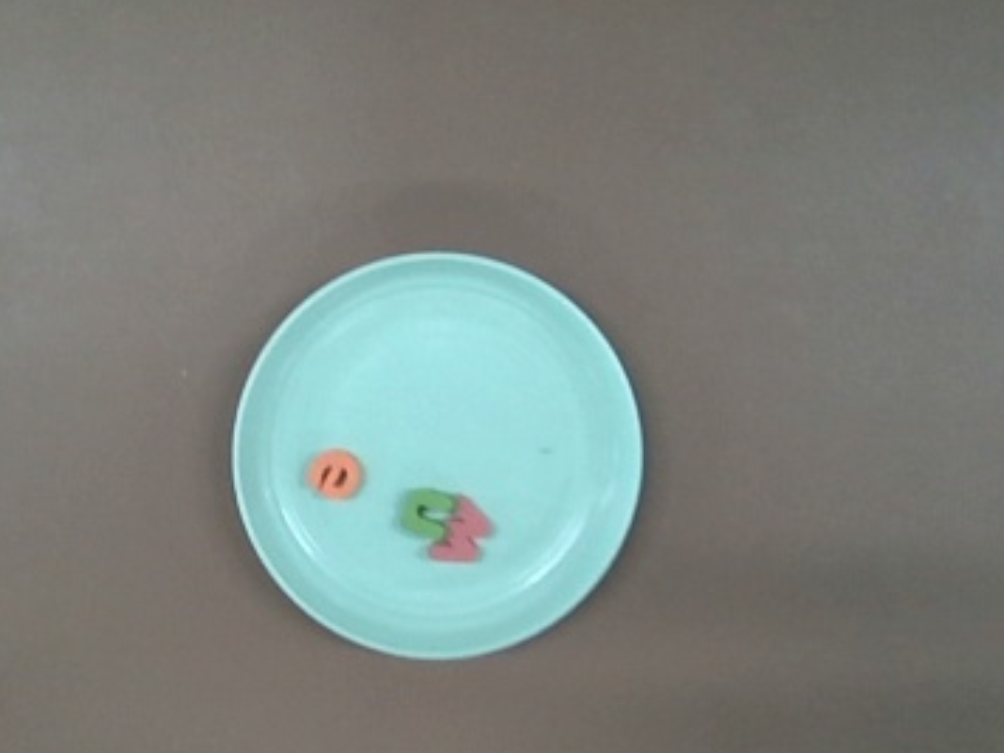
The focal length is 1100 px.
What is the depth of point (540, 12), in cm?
52.2
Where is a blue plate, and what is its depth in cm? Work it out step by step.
Position in the image: (447, 368)
Endpoints: (235, 456), (641, 456)
Size in the image = 641 − 235 = 406 px
True size ≈ 19.8 cm
Distance from the camera = focal length × true size ÷ size in the image = 1100 × 19.8 ÷ 406 = 53.6 cm
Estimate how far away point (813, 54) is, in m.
0.516
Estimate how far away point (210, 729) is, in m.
0.587
